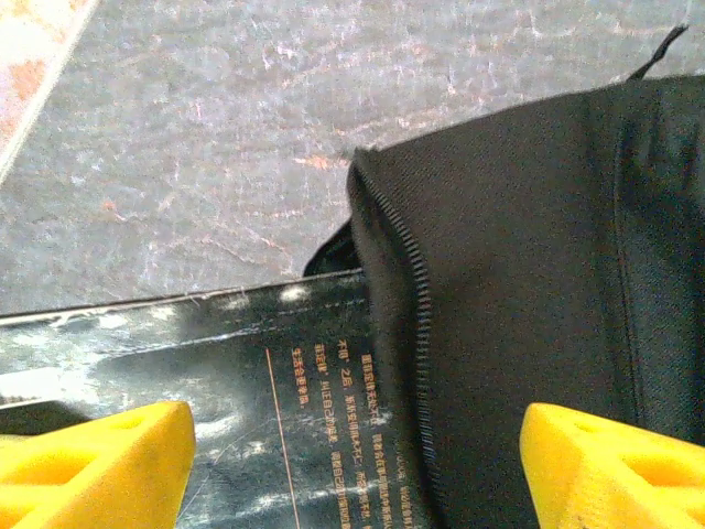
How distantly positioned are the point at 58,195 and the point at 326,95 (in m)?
0.325

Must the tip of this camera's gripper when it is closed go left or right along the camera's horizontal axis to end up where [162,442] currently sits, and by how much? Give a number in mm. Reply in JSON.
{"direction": "left", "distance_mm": 37}

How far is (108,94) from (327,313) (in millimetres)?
486

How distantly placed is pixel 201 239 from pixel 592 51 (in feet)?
1.210

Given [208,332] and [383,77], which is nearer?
[208,332]

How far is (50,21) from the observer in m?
0.570

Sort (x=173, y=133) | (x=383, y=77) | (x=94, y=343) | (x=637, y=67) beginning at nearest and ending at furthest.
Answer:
(x=94, y=343) < (x=637, y=67) < (x=383, y=77) < (x=173, y=133)

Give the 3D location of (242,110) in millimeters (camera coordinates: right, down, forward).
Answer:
(-113, -148, 424)

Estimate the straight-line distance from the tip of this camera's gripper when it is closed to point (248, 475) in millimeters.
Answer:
78

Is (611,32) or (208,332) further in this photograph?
(611,32)

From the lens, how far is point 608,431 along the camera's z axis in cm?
7.6

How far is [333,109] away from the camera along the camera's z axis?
0.393m

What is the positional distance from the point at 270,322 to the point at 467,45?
0.329 metres

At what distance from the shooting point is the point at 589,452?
6.9cm

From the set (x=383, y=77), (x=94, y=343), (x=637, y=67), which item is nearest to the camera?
(x=94, y=343)

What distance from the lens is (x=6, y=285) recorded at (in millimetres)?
472

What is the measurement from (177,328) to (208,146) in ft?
1.095

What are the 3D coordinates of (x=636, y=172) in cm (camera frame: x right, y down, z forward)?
(13.3, -4.2, 20.4)

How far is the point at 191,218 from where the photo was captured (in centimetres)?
41.5

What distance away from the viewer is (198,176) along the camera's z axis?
0.423m

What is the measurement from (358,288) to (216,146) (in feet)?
1.106

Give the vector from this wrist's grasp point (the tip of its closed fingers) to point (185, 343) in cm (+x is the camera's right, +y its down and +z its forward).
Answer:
(-5.5, -0.9, 4.3)

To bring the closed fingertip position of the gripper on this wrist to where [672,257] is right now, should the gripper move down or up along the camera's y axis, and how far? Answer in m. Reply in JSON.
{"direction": "up", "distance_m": 0.037}

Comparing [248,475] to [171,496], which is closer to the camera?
[171,496]

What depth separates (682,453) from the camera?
69mm

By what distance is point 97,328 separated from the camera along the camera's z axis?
13.2 cm

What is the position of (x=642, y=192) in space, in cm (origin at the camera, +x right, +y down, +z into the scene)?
(13.5, -3.2, 20.1)
